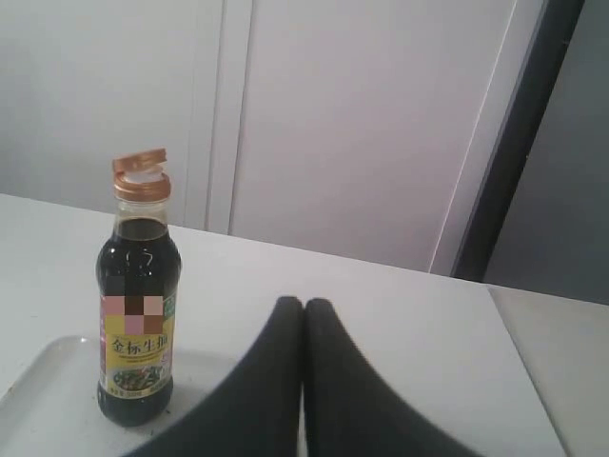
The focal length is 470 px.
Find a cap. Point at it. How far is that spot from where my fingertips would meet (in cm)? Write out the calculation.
Where the fingertips would meet: at (301, 333), depth ≈ 12.0 cm
Cap: at (140, 180), depth ≈ 34.9 cm
Forward = object depth − fingertip depth = 34.9 − 12.0 = 22.9 cm
Right of the fingertips ≈ -12.0 cm
Down from the fingertips ≈ -5.3 cm
Distance = √(forward² + right² + down²) = √(22.9² + (-12.0)² + (-5.3)²) = 26.4 cm
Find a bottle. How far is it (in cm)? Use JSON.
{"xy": [138, 268], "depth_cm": 36.5}
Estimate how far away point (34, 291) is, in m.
0.581
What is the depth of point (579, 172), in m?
0.954
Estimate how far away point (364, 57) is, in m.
1.059
